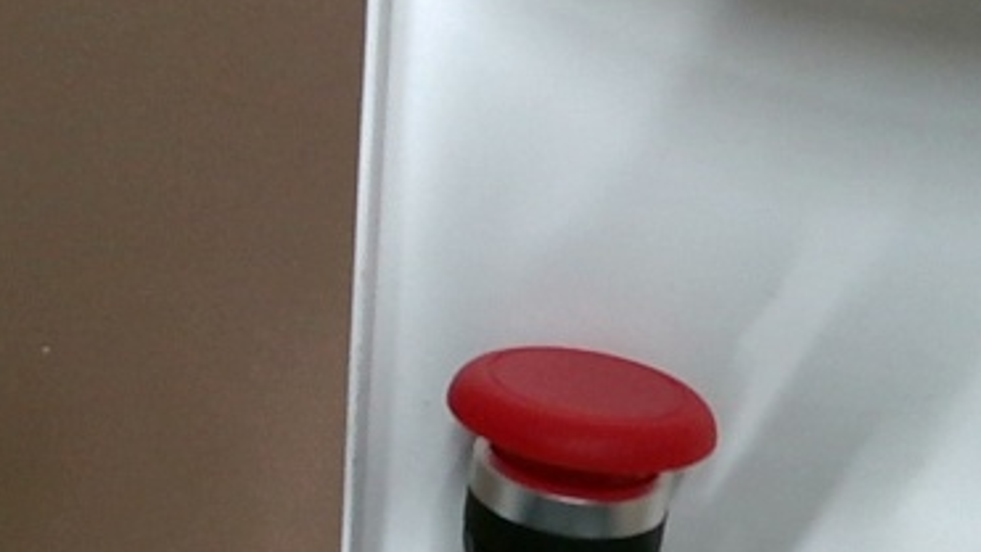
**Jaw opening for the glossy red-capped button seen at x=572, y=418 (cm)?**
3.8cm

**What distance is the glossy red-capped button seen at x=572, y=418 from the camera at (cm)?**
14.1cm

